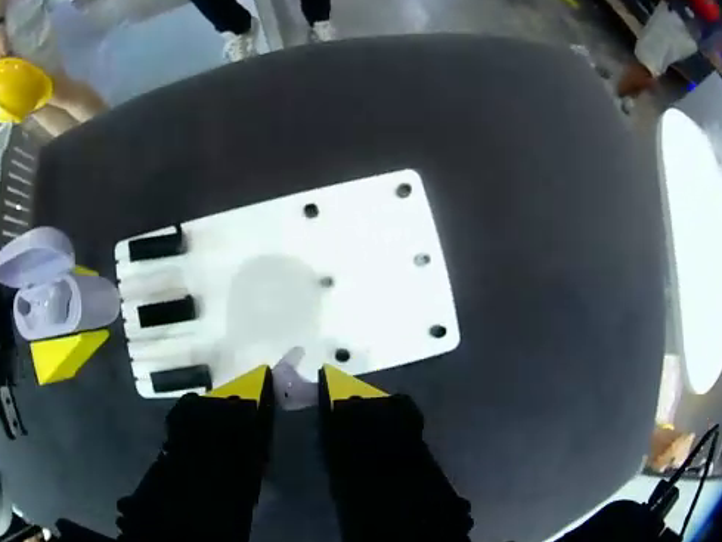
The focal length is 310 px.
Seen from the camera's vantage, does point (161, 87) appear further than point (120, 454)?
Yes

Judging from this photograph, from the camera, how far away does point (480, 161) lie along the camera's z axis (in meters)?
0.269

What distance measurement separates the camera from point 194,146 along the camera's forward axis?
0.838 ft

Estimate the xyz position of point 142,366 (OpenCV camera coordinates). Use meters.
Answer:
(-0.198, 0.094, 0.229)

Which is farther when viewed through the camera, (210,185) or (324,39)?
(324,39)

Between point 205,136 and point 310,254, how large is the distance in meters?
0.161

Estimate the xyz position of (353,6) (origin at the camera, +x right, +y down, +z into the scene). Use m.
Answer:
(0.026, -1.206, 1.058)

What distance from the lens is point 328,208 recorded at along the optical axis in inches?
9.91

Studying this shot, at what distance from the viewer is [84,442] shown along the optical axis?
0.698 ft

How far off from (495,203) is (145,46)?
66.39 inches

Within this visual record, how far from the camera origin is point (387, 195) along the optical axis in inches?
10.07

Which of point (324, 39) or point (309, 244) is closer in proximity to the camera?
point (309, 244)

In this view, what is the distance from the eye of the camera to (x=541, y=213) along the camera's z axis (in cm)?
26.7

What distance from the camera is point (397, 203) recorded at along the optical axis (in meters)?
0.255

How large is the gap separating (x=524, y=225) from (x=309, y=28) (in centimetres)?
118.3

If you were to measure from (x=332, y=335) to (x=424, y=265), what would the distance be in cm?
9.2

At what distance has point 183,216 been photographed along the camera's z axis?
9.78 inches

